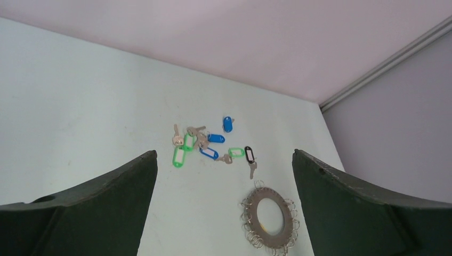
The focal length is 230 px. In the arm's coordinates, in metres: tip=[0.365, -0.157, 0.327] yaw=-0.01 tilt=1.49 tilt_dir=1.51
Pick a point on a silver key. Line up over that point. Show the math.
Silver key: at (178, 140)
Where the gripper would land: (128, 235)
Offset right in the image ≈ 0.058 m
Offset up in the image ≈ 0.200 m
Image right, in the arm's axes = (cos(yaw), sin(yaw)) = (cos(-0.01), sin(-0.01)) = (1.000, -0.010)
Image up, in the arm's axes = (-sin(yaw), cos(yaw)) = (0.010, 1.000)
Move = offset right · image right + offset up · image up = 0.058 · (1.000, -0.010) + 0.200 · (0.010, 1.000) = (0.060, 0.199) m
New position = tip + move = (0.365, -0.157) + (0.060, 0.199) = (0.425, 0.042) m
Length of the move = √(0.060² + 0.199²) = 0.208 m
Lined up to begin with (within 0.02 m)? 0.208 ≥ 0.02, so no
